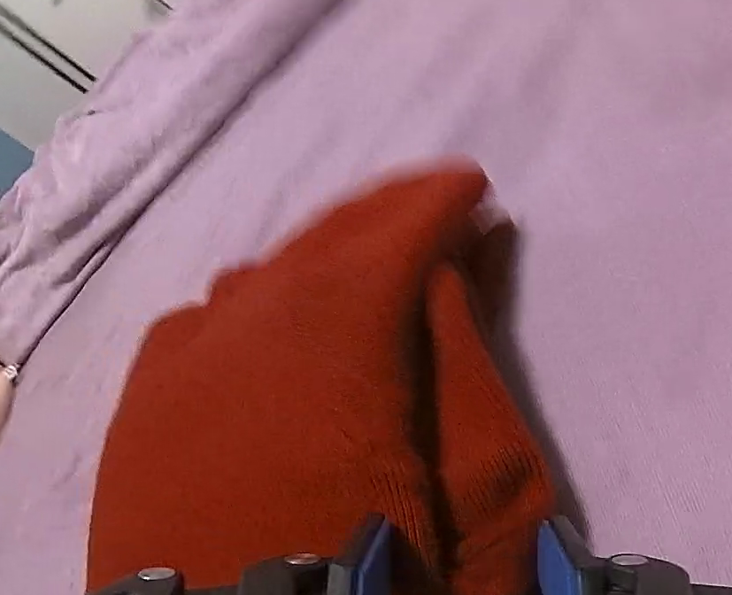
**I'm trying to figure out if the point at (372,359) or the point at (58,478) is closer to the camera. Which?
A: the point at (58,478)
B: the point at (372,359)**
B

**Looking at this photo, would you say the point at (550,537) is nearer to the camera than the point at (281,312)?
A: Yes
B: No**
A

**Which would the camera see as farther away: the point at (651,151) or the point at (617,51)?
A: the point at (617,51)
B: the point at (651,151)**
A

**For this image, determine the depth of the point at (567,56).
A: 20.9 centimeters
B: 31.1 centimeters**
B

